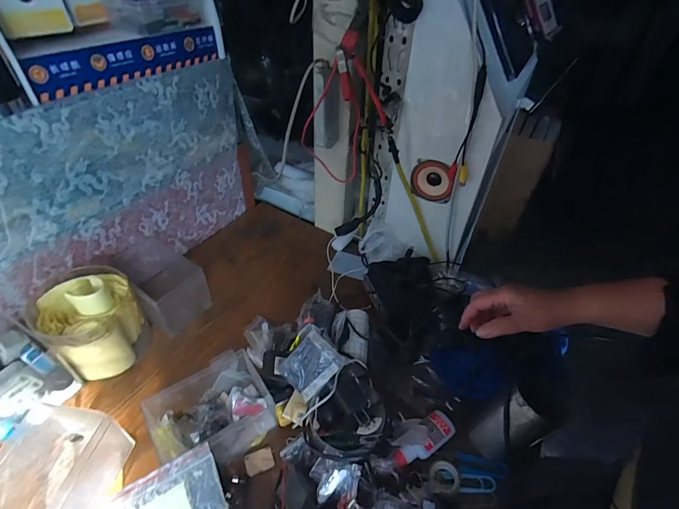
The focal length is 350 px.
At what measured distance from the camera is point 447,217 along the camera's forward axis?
0.620 meters

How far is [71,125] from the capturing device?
47.7 centimetres

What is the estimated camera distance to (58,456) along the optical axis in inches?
17.92

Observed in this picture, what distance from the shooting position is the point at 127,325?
54.4 centimetres

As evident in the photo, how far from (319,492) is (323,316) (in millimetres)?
255

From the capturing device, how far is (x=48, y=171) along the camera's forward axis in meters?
0.474

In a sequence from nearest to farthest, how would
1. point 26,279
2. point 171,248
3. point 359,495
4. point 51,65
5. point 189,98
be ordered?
point 359,495, point 51,65, point 26,279, point 189,98, point 171,248

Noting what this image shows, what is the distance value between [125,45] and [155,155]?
161mm

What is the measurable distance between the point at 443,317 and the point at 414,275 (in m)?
0.113

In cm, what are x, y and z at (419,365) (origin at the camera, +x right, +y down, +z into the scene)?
(12.7, 17.6, 55.8)

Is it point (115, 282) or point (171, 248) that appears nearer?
point (115, 282)

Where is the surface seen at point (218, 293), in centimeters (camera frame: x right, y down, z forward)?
(-22.3, 7.2, 65.2)

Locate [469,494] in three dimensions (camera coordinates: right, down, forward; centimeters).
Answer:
(16.2, 29.9, 44.0)

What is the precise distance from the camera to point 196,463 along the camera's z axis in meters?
0.362

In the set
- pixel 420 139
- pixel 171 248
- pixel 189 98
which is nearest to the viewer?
pixel 189 98

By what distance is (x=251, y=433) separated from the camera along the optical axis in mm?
459

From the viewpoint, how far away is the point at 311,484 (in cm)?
40.8

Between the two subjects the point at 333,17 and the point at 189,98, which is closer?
the point at 333,17

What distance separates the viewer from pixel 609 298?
0.380m

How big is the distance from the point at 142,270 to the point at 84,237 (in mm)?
123

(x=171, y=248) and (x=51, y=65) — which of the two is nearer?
(x=51, y=65)

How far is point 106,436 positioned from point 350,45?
2.061 ft

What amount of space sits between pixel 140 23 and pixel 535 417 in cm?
73.7
